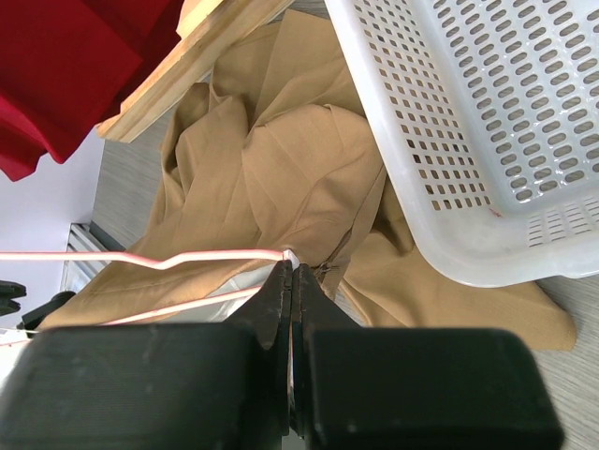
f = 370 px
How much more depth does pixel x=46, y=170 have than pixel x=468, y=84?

Around 0.386 meters, I think.

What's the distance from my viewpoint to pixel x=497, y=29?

Looks like 0.275 meters.

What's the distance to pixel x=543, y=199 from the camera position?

0.257 meters, roughly.

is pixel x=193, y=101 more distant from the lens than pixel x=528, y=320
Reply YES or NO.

YES

